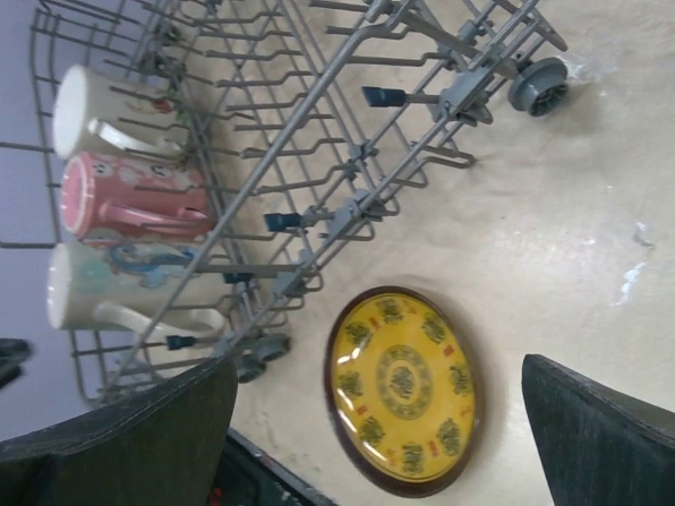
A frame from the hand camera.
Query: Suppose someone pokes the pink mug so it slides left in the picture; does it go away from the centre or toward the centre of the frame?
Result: away from the centre
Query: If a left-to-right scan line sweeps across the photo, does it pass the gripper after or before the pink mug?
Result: after
